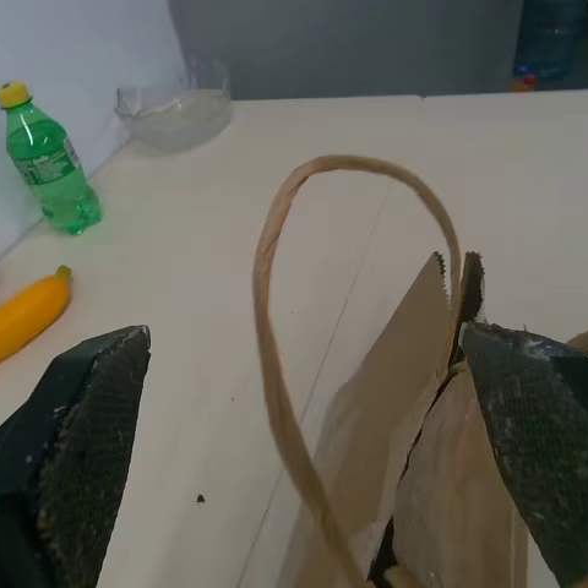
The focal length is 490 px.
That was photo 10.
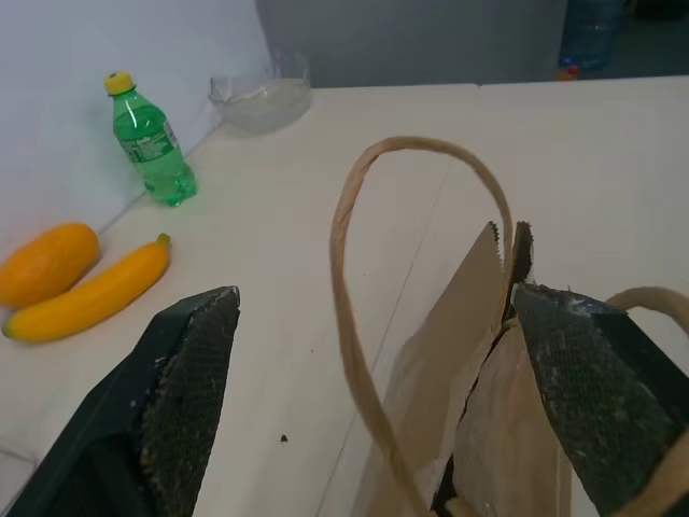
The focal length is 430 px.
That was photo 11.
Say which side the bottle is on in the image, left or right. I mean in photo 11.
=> left
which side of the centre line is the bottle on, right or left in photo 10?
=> left
